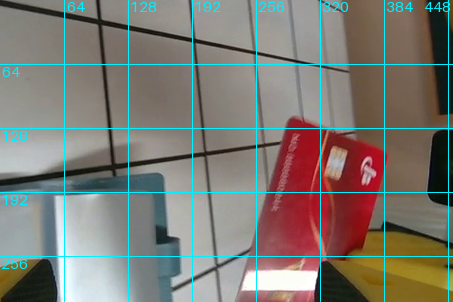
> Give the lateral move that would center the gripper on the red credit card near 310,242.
Right: 46 mm
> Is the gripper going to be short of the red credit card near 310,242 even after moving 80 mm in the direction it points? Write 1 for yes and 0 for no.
0
